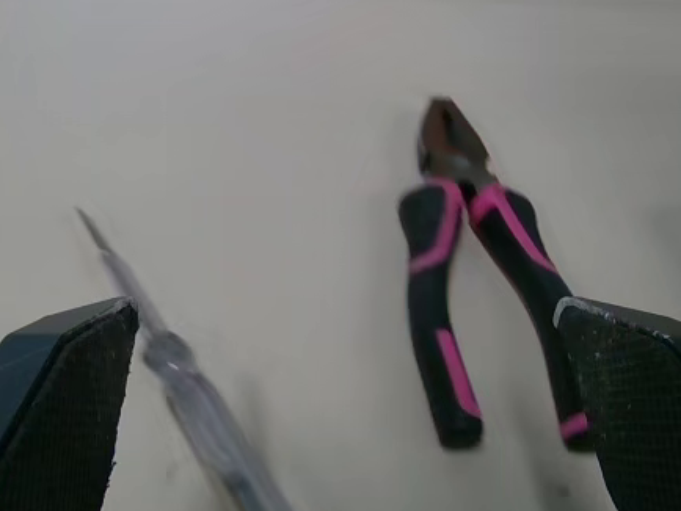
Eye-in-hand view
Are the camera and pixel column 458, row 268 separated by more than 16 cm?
yes
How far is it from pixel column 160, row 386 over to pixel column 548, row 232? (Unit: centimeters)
14.8 cm
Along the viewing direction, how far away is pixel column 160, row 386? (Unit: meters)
0.160 m
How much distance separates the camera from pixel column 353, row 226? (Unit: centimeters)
21.5 cm
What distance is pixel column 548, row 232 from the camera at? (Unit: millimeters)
230 mm
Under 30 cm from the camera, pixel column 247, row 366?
yes
